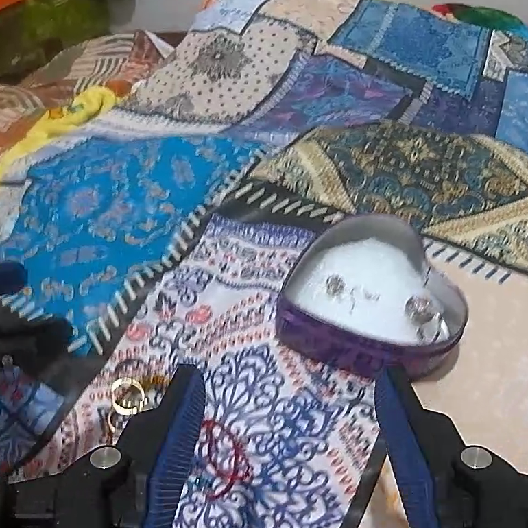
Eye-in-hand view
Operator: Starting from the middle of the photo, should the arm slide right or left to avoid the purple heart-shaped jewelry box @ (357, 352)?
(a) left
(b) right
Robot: (a)
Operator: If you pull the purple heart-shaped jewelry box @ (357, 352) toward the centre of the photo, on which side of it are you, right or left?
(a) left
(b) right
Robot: (a)
